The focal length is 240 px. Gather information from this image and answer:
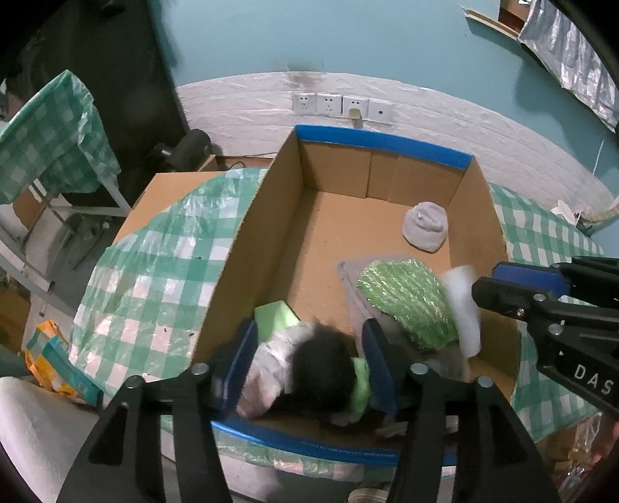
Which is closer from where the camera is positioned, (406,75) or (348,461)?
(348,461)

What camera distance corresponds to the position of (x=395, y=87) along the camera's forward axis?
0.552 meters

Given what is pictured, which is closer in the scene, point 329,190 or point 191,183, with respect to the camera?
point 329,190

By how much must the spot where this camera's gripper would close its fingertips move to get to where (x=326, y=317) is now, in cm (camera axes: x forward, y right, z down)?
(12.5, 2.1, 2.7)

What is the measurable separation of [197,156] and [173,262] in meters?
0.690

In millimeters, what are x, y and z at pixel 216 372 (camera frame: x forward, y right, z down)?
(73, -32, 39)

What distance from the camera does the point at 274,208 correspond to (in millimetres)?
244

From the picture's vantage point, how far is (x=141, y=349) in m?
0.243

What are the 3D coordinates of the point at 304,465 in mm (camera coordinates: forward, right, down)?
(168, -3, 199)

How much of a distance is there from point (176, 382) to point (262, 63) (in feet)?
2.823

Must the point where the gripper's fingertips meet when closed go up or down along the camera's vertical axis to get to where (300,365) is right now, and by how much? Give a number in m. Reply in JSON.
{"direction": "down", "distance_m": 0.044}

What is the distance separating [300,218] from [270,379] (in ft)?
0.703

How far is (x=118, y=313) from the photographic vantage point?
0.261m

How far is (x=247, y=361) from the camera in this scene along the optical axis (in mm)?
92

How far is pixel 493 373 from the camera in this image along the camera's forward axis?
13.2 centimetres

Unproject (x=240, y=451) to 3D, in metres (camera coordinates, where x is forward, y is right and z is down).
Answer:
(0.175, -0.068, 0.192)

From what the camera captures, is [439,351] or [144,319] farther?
[144,319]

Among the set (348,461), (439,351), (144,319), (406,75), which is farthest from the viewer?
(406,75)

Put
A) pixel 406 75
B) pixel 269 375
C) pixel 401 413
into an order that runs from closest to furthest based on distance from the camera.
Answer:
1. pixel 401 413
2. pixel 269 375
3. pixel 406 75

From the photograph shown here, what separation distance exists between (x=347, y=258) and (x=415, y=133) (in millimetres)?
662

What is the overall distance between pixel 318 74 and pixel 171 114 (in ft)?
1.981

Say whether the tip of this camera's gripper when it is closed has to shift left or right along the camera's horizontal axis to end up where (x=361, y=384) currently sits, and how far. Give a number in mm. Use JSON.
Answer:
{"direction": "right", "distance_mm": 40}

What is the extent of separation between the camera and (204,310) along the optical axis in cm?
27.7

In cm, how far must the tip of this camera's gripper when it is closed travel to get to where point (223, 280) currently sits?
7.5

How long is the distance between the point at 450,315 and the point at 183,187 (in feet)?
1.399

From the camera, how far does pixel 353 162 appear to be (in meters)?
0.283

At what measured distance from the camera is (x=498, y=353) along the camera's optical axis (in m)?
0.134
